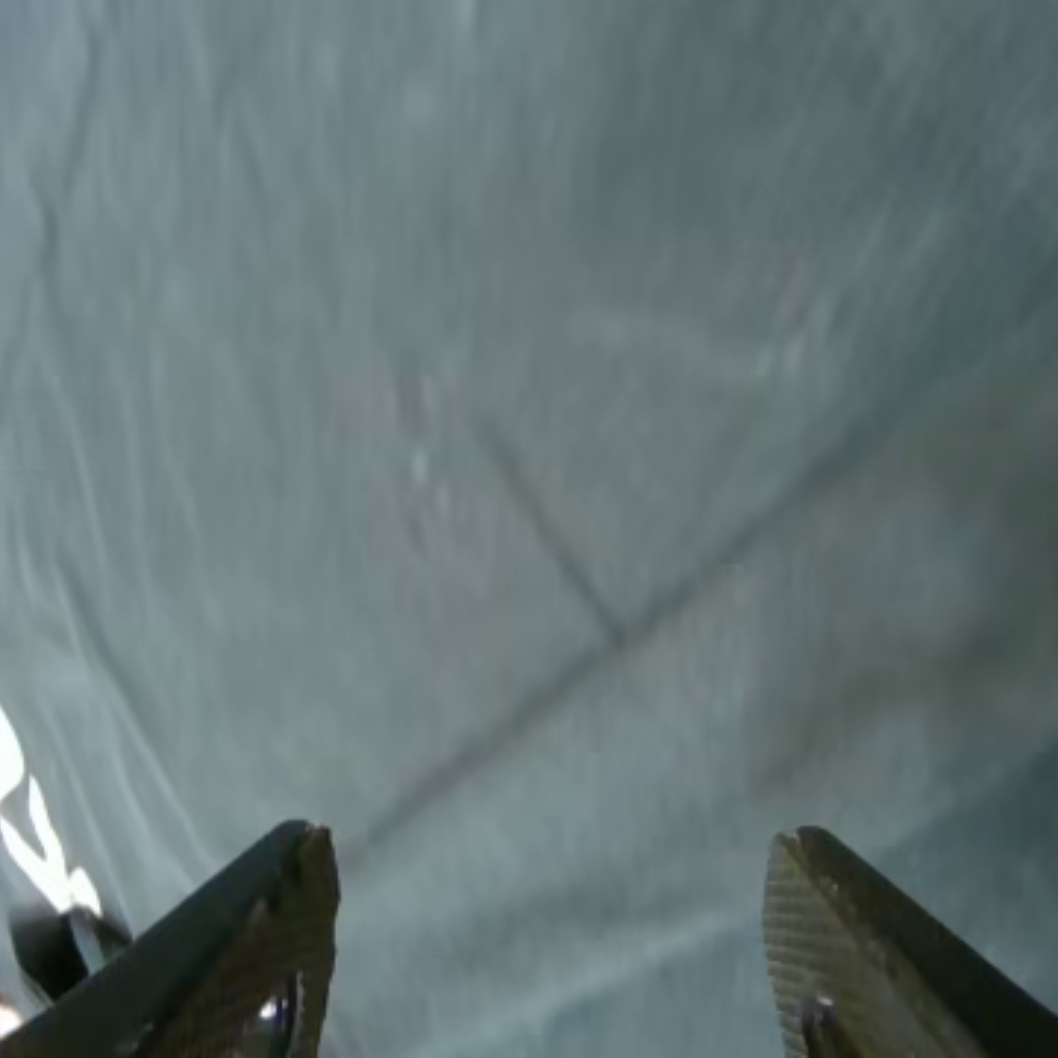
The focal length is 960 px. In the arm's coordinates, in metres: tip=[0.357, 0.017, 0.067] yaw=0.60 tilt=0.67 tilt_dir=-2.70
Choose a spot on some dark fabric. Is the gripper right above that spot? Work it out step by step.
Dark fabric: at (592, 430)
Spot straight below the gripper: (848, 618)
Offset right in the picture ~ -0.051 m
Offset up in the picture ~ 0.023 m
Picture right, in the arm's axes = (cos(yaw), sin(yaw)) = (cos(0.60), sin(0.60)) = (0.825, 0.565)
Picture up, in the arm's axes = (-sin(yaw), cos(yaw)) = (-0.565, 0.825)
Move = offset right * picture right + offset up * picture up = -0.051 * (0.825, 0.565) + 0.023 * (-0.565, 0.825) = (-0.055, -0.010) m
New position = tip + move = (0.357, 0.017) + (-0.055, -0.010) = (0.302, 0.007) m
Length of the move = sqrt((-0.055)**2 + (-0.010)**2) = 0.056 m
Lined up (within 0.02 m)? 0.056 >= 0.02, so no
